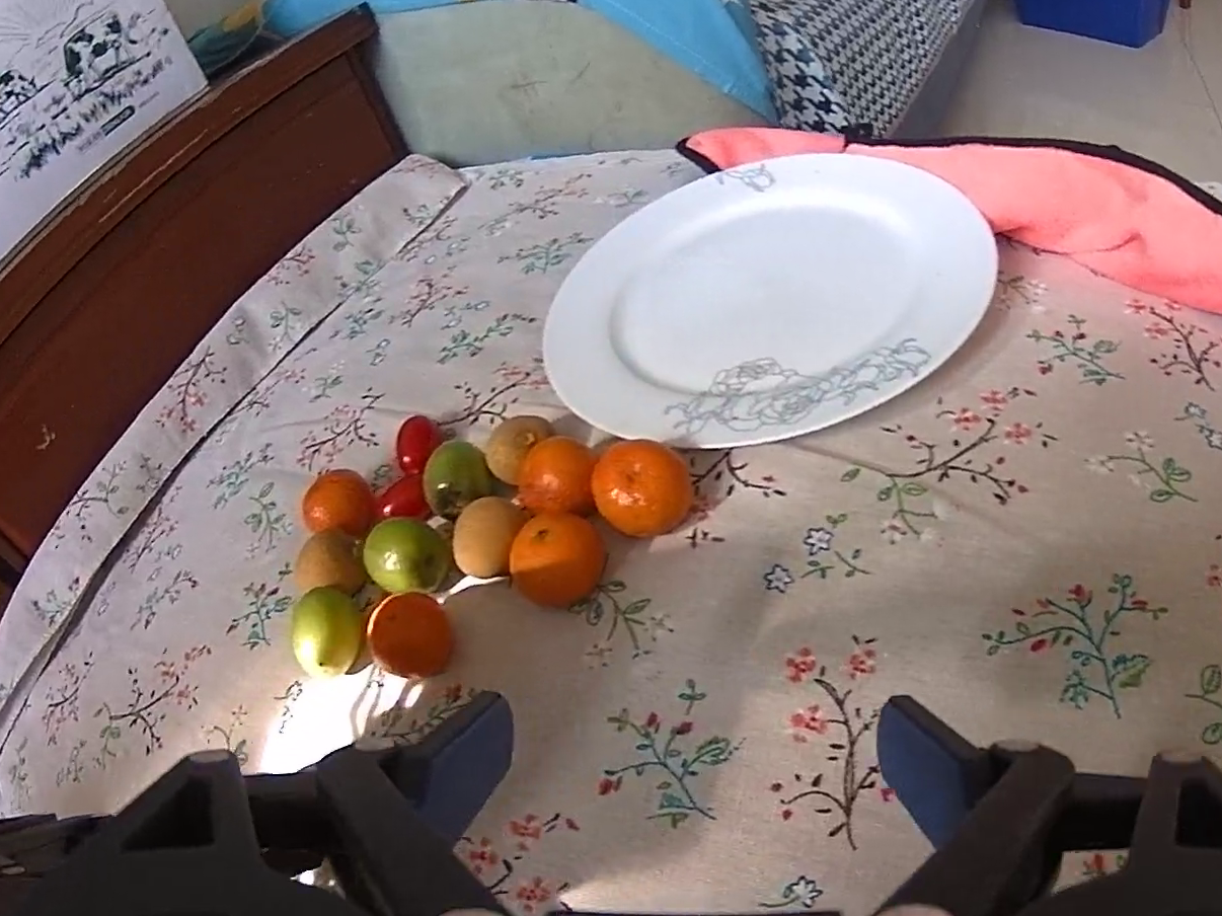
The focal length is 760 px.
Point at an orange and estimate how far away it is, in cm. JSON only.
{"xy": [558, 554], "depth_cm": 23.8}
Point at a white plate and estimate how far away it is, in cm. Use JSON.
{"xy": [766, 303], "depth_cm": 31.8}
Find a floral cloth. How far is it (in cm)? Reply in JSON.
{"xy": [1048, 545], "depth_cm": 21.9}
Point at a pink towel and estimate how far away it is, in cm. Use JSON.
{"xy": [1138, 225], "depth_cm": 26.0}
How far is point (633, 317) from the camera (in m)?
0.34
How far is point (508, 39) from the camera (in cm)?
45.0
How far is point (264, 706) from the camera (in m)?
0.26
